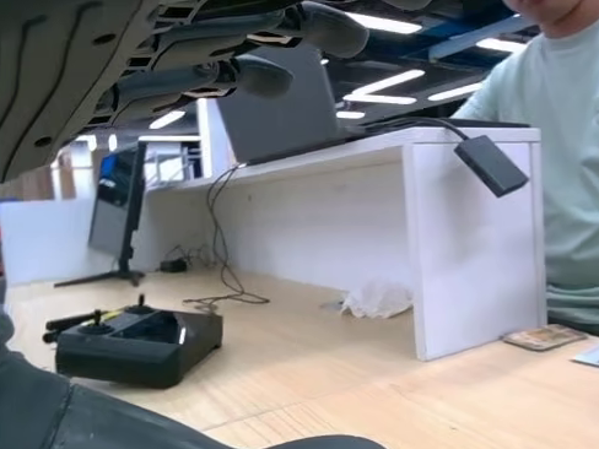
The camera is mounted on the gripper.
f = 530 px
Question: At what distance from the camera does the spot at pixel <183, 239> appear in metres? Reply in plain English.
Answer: It's about 1.466 m away.

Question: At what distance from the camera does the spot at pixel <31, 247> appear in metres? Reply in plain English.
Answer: It's about 1.335 m away.

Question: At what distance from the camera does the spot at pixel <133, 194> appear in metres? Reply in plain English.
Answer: It's about 1.197 m away.

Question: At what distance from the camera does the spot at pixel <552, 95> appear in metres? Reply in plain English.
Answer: It's about 0.806 m away.

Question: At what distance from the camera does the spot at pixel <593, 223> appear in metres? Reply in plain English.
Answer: It's about 0.746 m away.

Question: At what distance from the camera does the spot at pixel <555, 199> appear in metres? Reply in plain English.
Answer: It's about 0.802 m away.

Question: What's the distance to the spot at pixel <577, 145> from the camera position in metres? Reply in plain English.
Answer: It's about 0.769 m away.

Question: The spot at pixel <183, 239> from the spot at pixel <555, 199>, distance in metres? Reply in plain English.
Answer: Close to 0.978 m.

